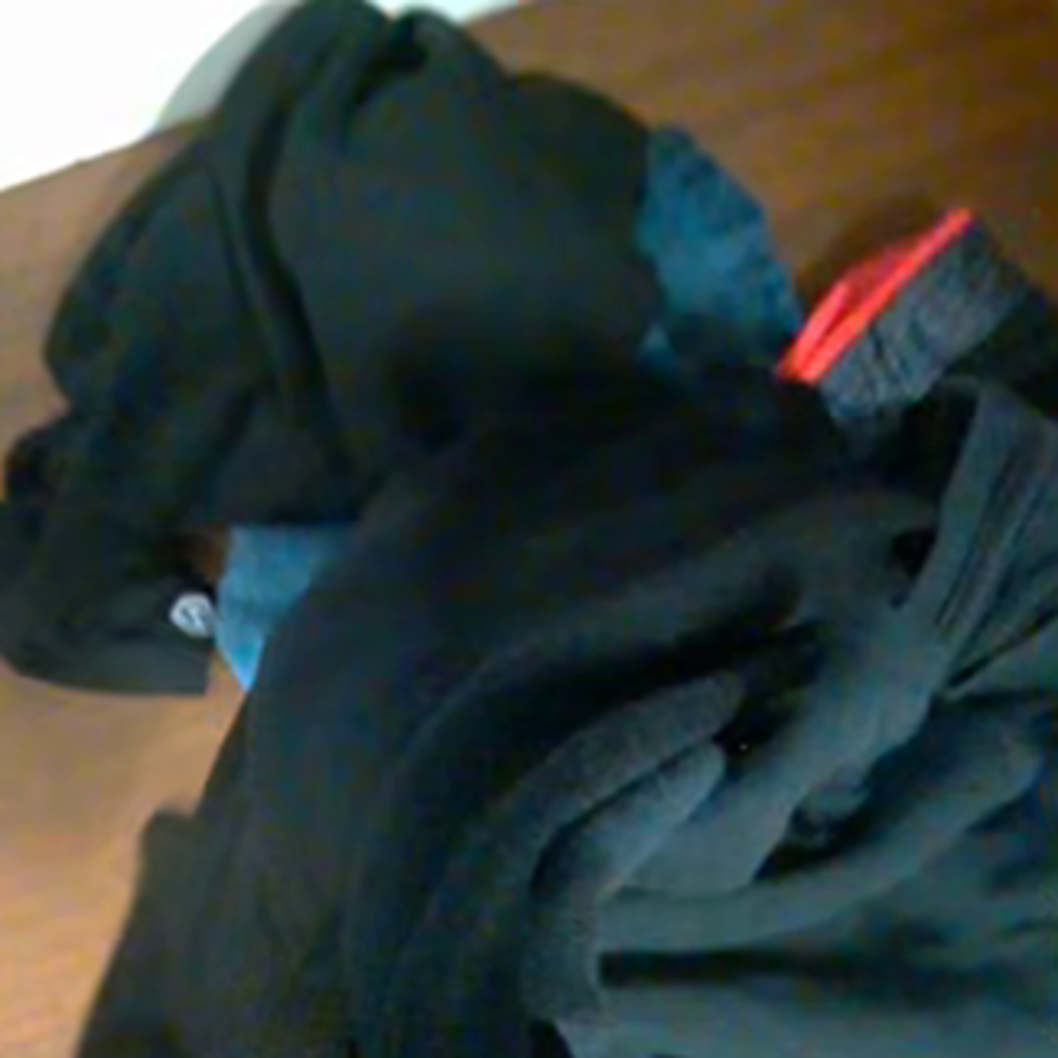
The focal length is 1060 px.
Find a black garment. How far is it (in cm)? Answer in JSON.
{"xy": [366, 275], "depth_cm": 35.8}
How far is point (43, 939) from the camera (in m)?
0.432
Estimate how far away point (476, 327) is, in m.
0.358
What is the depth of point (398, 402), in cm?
36.6
